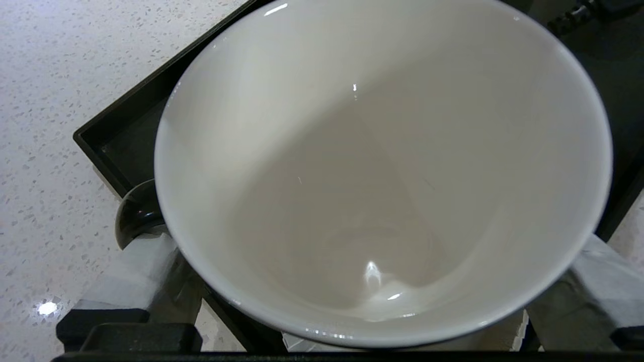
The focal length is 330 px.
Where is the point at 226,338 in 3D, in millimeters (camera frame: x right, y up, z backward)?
(-47, -77, -163)

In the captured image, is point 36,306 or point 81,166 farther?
point 81,166

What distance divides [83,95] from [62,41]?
80 millimetres

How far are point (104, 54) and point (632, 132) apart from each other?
1.228 feet

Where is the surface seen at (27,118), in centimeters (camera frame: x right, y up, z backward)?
(-23.1, 5.2, -25.5)

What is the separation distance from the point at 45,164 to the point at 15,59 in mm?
136

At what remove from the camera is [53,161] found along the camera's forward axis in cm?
23.2

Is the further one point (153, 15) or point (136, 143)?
point (153, 15)

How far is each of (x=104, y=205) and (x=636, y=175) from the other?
300mm

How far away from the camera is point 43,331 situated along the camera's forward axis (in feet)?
0.586

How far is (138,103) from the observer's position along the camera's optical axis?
0.225 m

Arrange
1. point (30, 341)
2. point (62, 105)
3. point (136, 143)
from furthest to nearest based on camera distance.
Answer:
point (62, 105) → point (136, 143) → point (30, 341)

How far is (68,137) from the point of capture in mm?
240

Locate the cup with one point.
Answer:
(382, 166)

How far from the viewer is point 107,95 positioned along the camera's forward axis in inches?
9.99

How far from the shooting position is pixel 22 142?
0.244m

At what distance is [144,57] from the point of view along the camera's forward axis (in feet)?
0.877

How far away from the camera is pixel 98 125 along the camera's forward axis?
0.214 m
